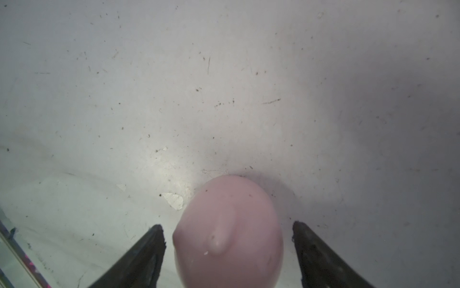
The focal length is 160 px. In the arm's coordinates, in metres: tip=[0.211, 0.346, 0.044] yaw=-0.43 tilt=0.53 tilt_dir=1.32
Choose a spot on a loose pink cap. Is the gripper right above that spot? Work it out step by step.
Loose pink cap: pixel (227, 234)
Where the gripper would land: (228, 232)
Error right in the image ≈ 0.002 m
Error up in the image ≈ 0.010 m
Image right, in the arm's axes = (cos(yaw), sin(yaw)) = (cos(-0.43), sin(-0.43)) = (0.909, -0.417)
Image up, in the arm's axes = (-sin(yaw), cos(yaw)) = (0.417, 0.909)
Move = error right × image right + error up × image up = 0.002 × (0.909, -0.417) + 0.010 × (0.417, 0.909) = (0.006, 0.008) m
Goal = tip + move = (0.211, 0.346) + (0.006, 0.008) = (0.217, 0.354) m
Length of the move = √(0.006² + 0.008²) = 0.010 m
Lined up (within 0.02 m)? 0.010 < 0.02, so yes
